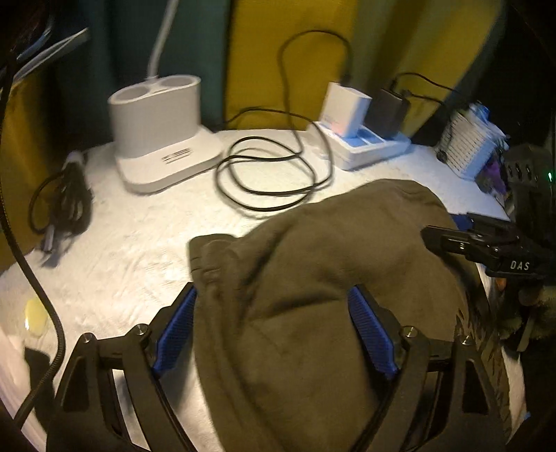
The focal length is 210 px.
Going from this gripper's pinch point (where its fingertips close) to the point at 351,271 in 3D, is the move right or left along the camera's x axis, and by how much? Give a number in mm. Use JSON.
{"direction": "right", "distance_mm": 43}

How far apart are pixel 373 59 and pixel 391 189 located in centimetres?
19.5

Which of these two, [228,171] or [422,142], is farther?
[422,142]

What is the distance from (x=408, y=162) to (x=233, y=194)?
0.923 ft

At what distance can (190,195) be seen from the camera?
160 millimetres

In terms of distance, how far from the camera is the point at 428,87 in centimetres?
21.9

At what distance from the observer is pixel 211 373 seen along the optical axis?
0.079m

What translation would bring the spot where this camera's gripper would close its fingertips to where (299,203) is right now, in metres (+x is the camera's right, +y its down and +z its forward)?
(0.020, -0.057, 0.046)

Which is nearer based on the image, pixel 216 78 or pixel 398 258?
pixel 398 258

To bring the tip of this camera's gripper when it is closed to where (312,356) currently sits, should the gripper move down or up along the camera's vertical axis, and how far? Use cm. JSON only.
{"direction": "down", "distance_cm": 2.7}

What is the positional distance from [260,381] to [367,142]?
10.26 inches

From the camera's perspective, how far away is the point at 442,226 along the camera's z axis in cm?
16.7

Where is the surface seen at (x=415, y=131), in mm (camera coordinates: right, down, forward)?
(270, -189, 317)

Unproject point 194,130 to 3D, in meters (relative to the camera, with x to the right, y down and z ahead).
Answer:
(-0.086, -0.103, 0.194)

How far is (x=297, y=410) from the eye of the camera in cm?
7.2

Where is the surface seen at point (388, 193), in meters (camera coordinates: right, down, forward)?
(0.102, -0.032, 0.173)

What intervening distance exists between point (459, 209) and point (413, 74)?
0.220 meters

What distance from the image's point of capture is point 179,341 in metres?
0.078

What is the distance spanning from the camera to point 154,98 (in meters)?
0.135

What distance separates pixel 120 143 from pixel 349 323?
0.231m

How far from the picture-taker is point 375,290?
0.377 ft

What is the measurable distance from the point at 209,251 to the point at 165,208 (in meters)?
0.069

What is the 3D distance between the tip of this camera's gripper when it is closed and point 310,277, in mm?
29

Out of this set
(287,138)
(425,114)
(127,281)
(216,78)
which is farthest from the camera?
(425,114)

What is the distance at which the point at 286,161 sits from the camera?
0.698 feet

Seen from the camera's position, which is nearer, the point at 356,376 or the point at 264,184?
the point at 356,376

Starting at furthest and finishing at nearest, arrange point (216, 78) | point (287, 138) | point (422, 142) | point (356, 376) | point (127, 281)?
point (422, 142) → point (287, 138) → point (216, 78) → point (127, 281) → point (356, 376)
